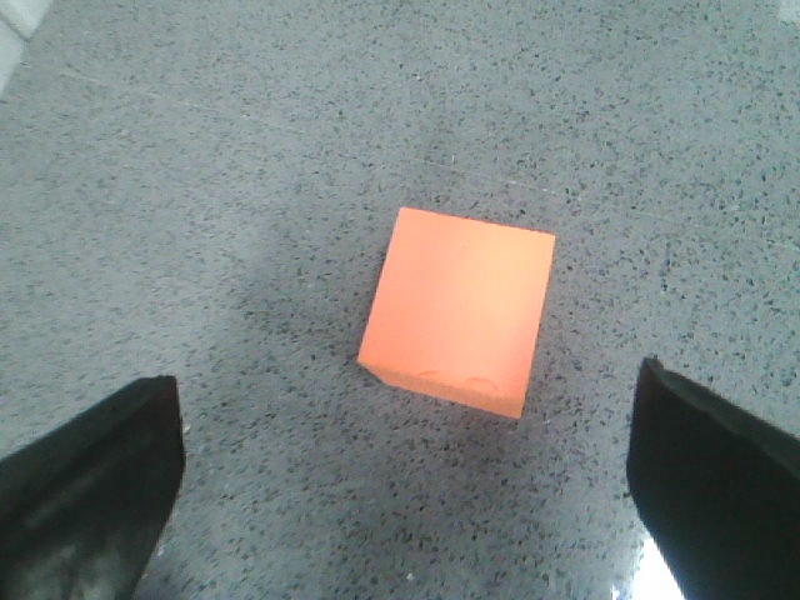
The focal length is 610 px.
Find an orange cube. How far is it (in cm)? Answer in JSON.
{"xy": [451, 331], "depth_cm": 21.7}
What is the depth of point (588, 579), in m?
0.238
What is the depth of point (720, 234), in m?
0.269
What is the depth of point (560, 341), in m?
0.268
